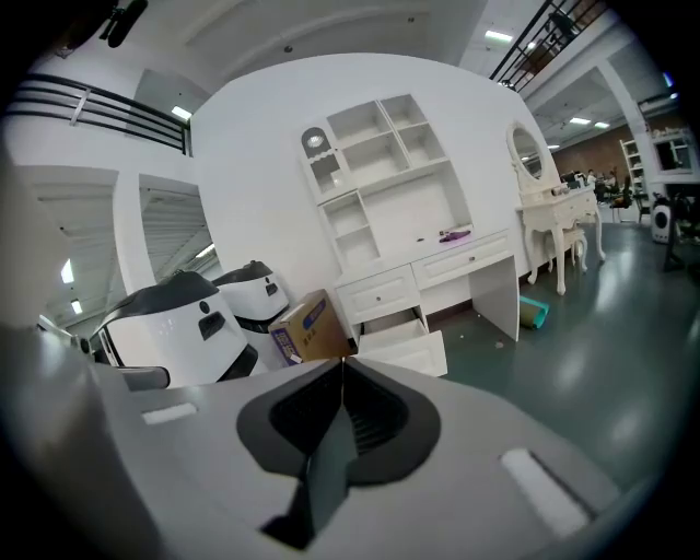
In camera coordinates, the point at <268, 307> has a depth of 1051 mm.
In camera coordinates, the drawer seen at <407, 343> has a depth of 554 mm.
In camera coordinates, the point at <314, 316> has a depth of 1030 mm.
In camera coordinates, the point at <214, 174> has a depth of 1342 mm.
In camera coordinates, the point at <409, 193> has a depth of 1197 mm.
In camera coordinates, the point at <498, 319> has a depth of 945 mm.
